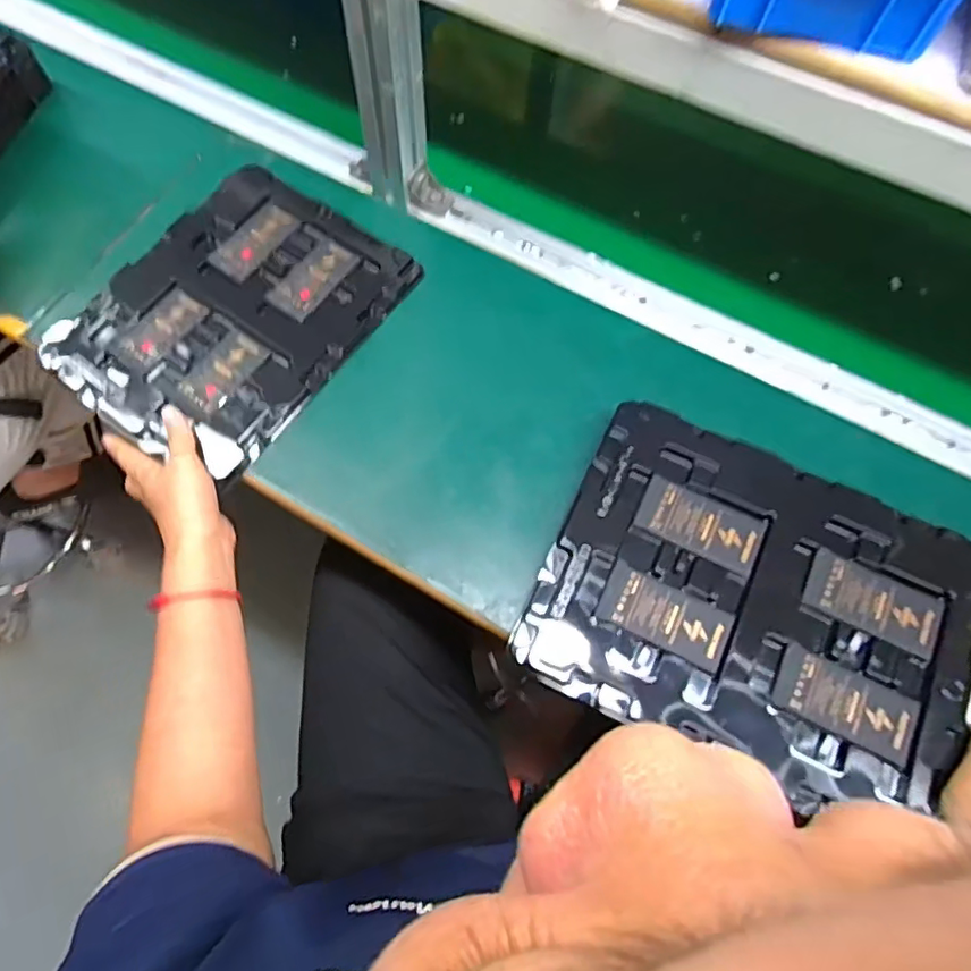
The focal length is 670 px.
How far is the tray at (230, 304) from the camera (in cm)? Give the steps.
Edges: (327, 205), (117, 435)
Physical span ~ 27.6 cm
Span in pixels = sqrt((327 - 117)**2 + (435 - 205)**2) = 311 px
Depth = focal length * physical span / span in pixels = 670 * 27.6 / 311 = 59.5 cm
